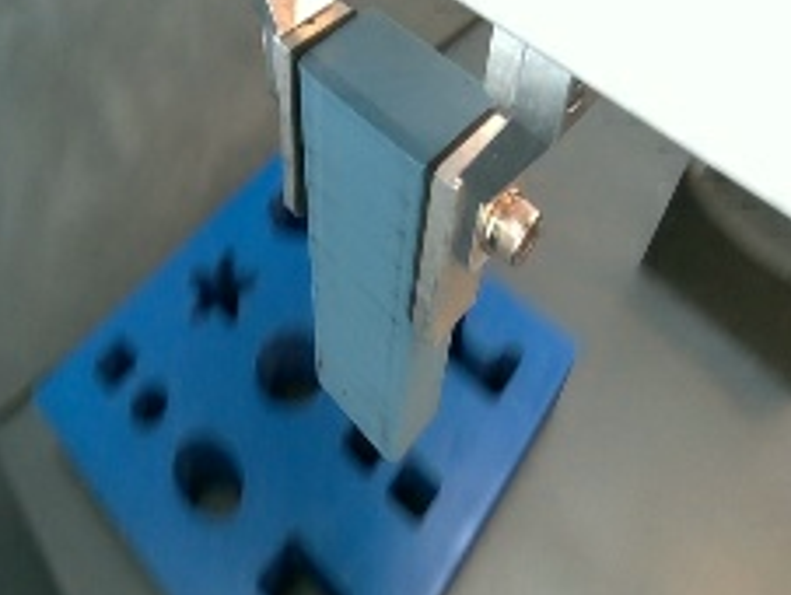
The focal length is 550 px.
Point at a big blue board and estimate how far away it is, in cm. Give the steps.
Pixel: (309, 565)
Opposite edges: (77, 350), (456, 569)
Span in pixels = √((456 - 77)² + (569 - 350)²) = 438 px
Physical span ≈ 23.4 cm
Distance from the camera = focal length × physical span / span in pixels = 550 × 23.4 / 438 = 29.4 cm
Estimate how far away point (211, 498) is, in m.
0.330
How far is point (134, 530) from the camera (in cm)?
27.6
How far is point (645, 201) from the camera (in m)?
0.431
